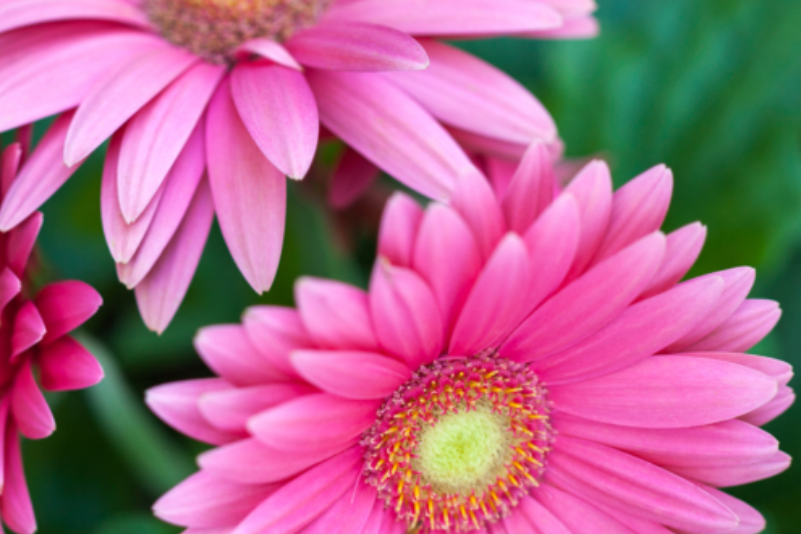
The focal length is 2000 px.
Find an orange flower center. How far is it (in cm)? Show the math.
Position in the image: (458, 444)
Edges: (379, 497), (542, 387)
Size in pixels = √((542 - 379)² + (497 - 387)²) = 197 px
Real size ≈ 2.3 cm
Depth = focal length × real size / size in pixels = 2000 × 2.3 / 197 = 23.4 cm
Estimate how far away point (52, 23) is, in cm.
23.7
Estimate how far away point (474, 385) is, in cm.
23.6
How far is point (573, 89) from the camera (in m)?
0.33
